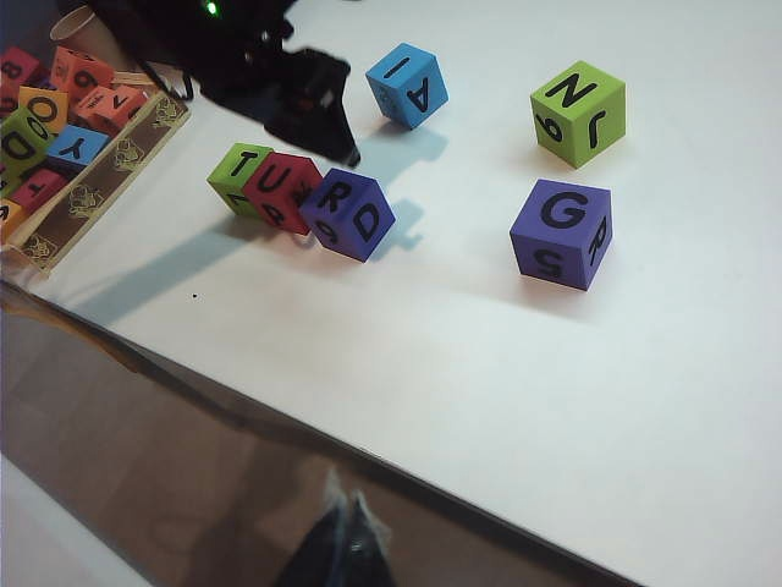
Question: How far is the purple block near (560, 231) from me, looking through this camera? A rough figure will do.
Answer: 36 cm

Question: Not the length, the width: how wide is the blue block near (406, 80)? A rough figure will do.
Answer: 7 cm

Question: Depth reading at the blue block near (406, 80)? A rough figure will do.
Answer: 51 cm

